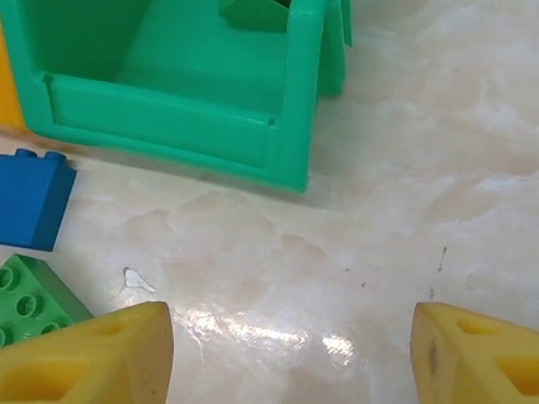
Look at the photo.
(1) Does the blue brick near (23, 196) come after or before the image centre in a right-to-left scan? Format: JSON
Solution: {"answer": "after"}
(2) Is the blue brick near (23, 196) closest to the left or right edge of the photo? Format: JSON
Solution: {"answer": "left"}
